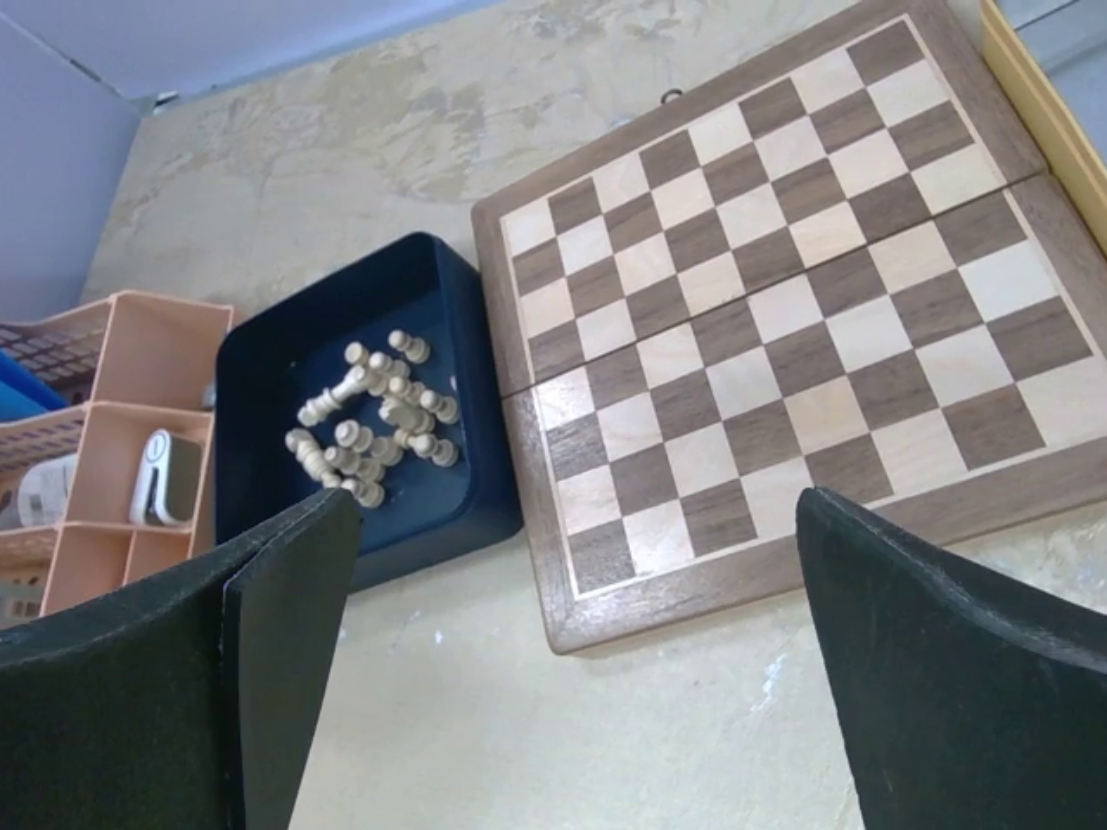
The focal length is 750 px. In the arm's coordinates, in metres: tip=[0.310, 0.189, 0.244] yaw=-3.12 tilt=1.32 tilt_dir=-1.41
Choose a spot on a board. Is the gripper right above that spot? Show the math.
Board: pixel (805, 306)
Spot straight below the gripper: (799, 625)
Offset right in the image ≈ 0.020 m
Offset up in the image ≈ 0.148 m
Image right, in the arm's axes = (cos(yaw), sin(yaw)) = (cos(-3.12), sin(-3.12)) = (-1.000, -0.022)
Image up, in the arm's axes = (-sin(yaw), cos(yaw)) = (0.022, -1.000)
Move = offset right × image right + offset up × image up = 0.020 × (-1.000, -0.022) + 0.148 × (0.022, -1.000) = (-0.017, -0.148) m
New position = tip + move = (0.310, 0.189) + (-0.017, -0.148) = (0.293, 0.041) m
Distance to move = √((-0.017)² + (-0.148)²) = 0.149 m
Lined up (within 0.02 m)? 0.149 ≥ 0.02, so no
